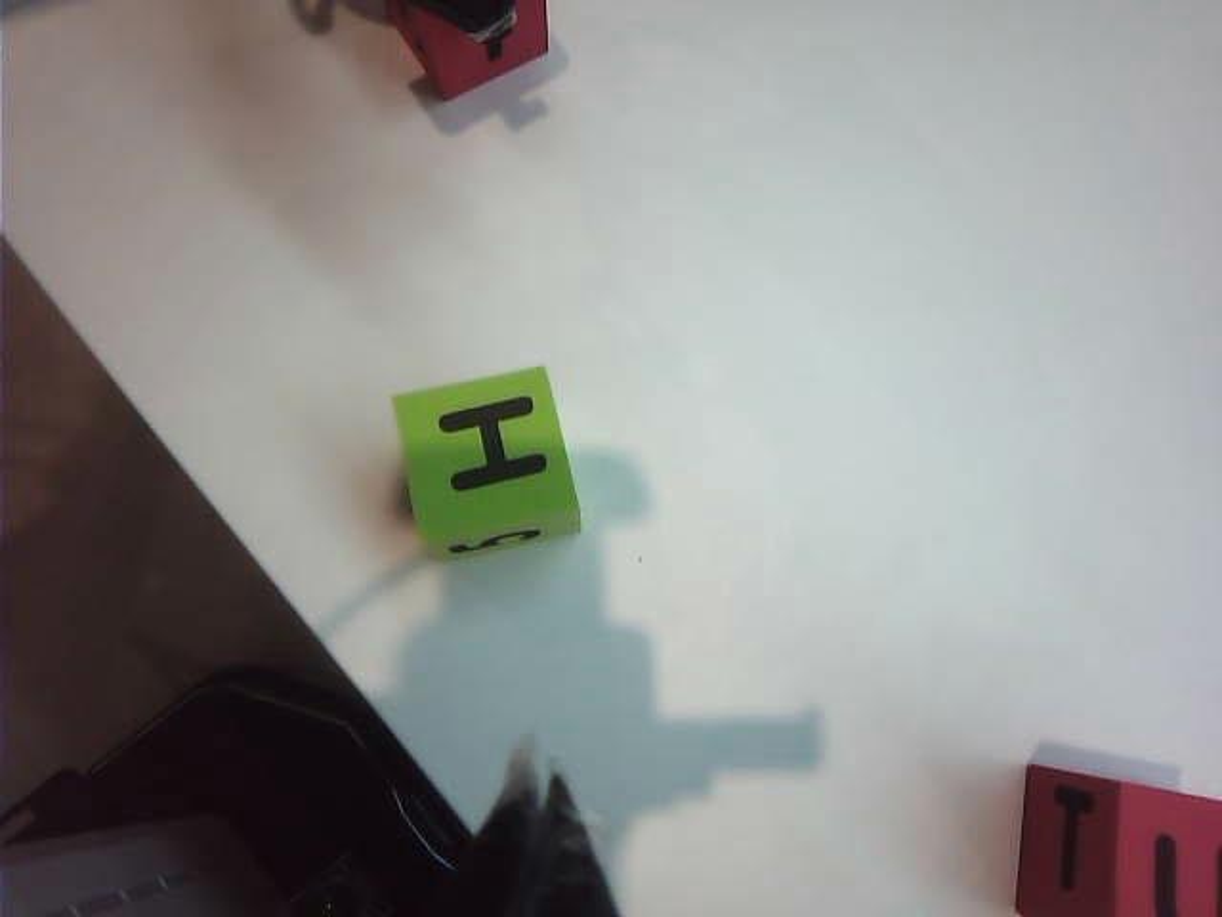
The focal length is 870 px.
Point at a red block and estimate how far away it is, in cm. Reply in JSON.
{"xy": [461, 62], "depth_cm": 34.8}
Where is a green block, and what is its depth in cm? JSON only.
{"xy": [489, 476], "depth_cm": 27.5}
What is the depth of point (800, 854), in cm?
29.8
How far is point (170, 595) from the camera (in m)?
1.01
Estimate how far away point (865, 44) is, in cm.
37.9
